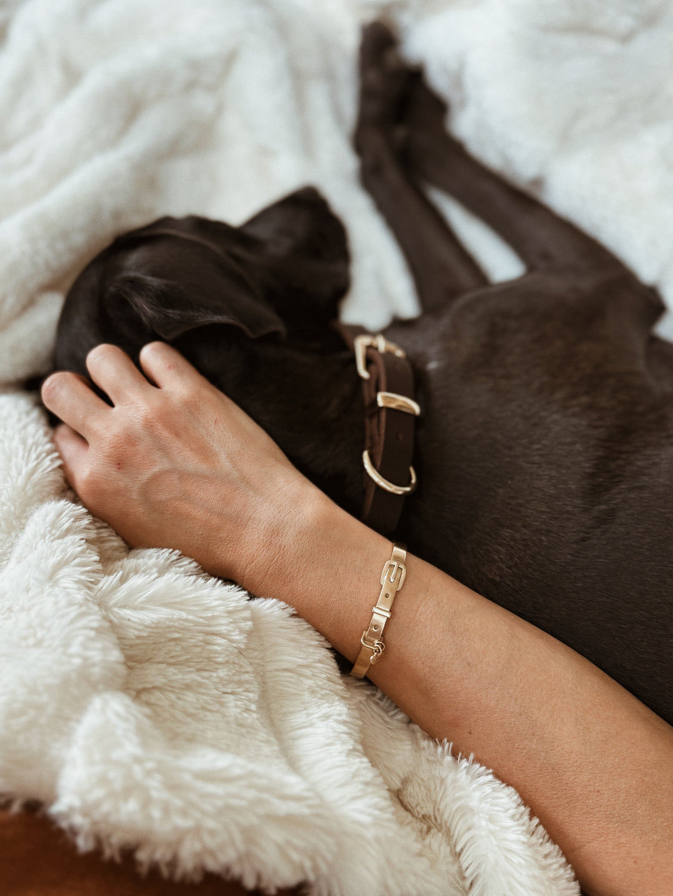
**Question:** Estimate how far the gold cuff bracelet at (381, 612) lies from the leather collar strap at (384, 425) in the physical scene. No need to be exact.
**Answer:** 4 in

**Question:** camera to the gold cuff bracelet at (381, 612) distance pls
No need to be exact.
**Answer:** 13 in

**Question:** Tell me the distance from the camera to the surface at (260, 185). No need to be exact.
**Answer:** 20 in

**Question:** Estimate depth: the leather collar strap at (384, 425). No need to be exact.
**Answer:** 15 in

**Question:** For the surface at (525, 334) and the surface at (288, 569), whose distance to the camera is larger?
**Answer:** the surface at (525, 334)

**Question:** How far does the surface at (288, 569) sit from the surface at (68, 109)? No need to be exact.
**Answer:** 12 in

**Question:** Estimate the camera's range to the surface at (68, 109). No need to be exact.
**Answer:** 18 in

**Question:** Calculate the distance from the surface at (525, 334) to the surface at (260, 185). No need to be exact.
**Answer:** 8 in

